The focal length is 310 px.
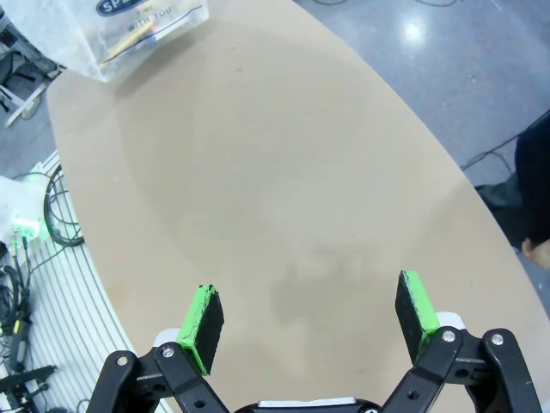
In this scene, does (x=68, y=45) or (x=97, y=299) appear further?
(x=97, y=299)

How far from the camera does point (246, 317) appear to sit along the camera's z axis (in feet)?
1.405

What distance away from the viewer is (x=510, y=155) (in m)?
1.286

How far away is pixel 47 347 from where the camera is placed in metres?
0.603

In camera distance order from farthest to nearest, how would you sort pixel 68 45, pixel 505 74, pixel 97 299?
pixel 505 74
pixel 97 299
pixel 68 45

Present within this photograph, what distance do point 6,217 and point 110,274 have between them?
0.401 meters

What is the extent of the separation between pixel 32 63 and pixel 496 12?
3.284m

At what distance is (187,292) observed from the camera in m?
0.445

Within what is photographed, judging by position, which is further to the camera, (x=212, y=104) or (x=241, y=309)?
(x=212, y=104)

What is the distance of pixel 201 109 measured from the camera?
1.672 feet

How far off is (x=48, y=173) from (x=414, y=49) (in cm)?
179.4

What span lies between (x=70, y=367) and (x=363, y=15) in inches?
83.23

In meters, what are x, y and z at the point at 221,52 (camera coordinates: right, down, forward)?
(-0.104, -0.302, 0.533)

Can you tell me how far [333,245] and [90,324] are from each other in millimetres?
581

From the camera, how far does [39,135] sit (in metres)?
1.649

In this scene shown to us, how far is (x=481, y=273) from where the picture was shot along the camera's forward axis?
0.397 meters

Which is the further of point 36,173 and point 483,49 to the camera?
point 483,49

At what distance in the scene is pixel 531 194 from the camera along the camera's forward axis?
1.626 feet

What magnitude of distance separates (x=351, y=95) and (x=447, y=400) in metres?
0.514

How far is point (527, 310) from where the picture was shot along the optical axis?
1.219 ft

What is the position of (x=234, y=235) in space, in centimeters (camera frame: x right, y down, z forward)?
(-6.2, 3.4, 45.6)

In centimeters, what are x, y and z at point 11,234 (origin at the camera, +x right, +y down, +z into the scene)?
(-68.2, 5.7, 59.4)

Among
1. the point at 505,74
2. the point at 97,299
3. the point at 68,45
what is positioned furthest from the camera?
the point at 505,74
